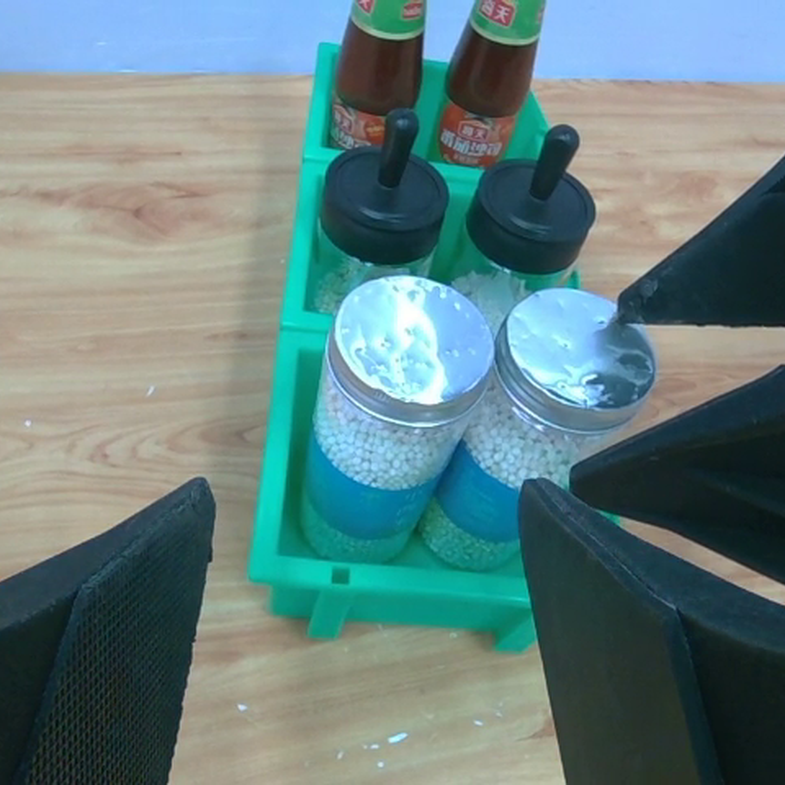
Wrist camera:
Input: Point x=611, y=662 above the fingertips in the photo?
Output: No.
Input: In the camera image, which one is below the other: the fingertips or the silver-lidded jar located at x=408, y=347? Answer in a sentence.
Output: The fingertips appear below the silver-lidded jar located at x=408, y=347 in the camera image.
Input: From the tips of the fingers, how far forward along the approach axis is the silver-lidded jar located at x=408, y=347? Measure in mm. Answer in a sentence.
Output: Projected onto the approach axis, the distance from the fingertips to the silver-lidded jar located at x=408, y=347 comes to 84mm.
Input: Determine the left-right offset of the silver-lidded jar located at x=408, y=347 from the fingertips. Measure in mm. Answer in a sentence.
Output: With respect to the gripper tips, the lateral displacement of the silver-lidded jar located at x=408, y=347 is 12mm to the right.
